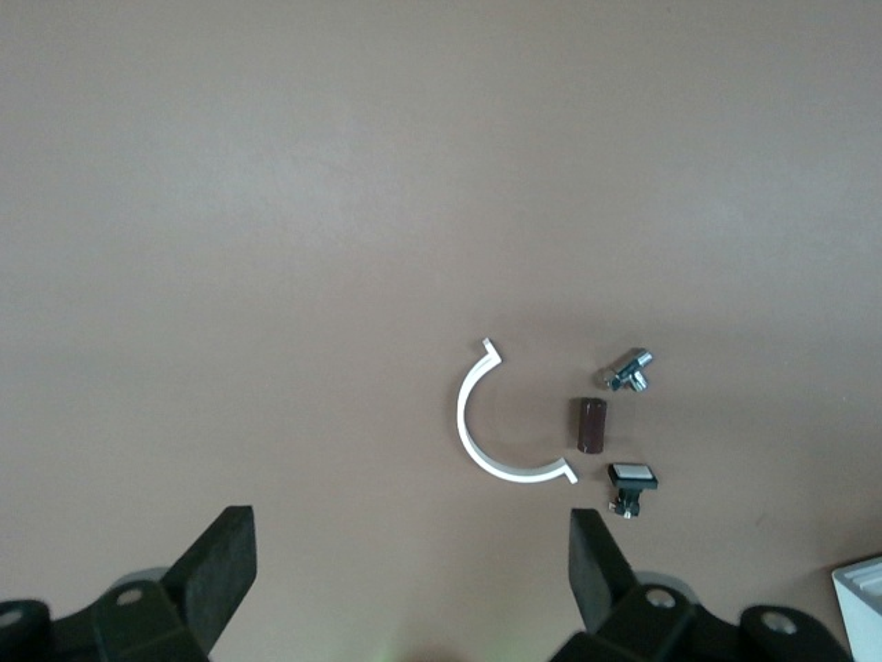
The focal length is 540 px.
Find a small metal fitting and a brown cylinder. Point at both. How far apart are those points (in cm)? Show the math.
Small metal fitting: pixel (629, 371), depth ~ 61.2 cm
Brown cylinder: pixel (591, 425), depth ~ 61.6 cm
Gap across the image ~ 7.5 cm
Depth gap = 61.6 - 61.2 = 0.4 cm
Straight-line distance = sqrt(gap across the image**2 + depth gap**2) = sqrt(7.5**2 + 0.4**2) = 7.5 cm
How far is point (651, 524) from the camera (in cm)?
66.4
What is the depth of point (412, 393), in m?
0.642
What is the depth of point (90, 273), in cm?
62.5
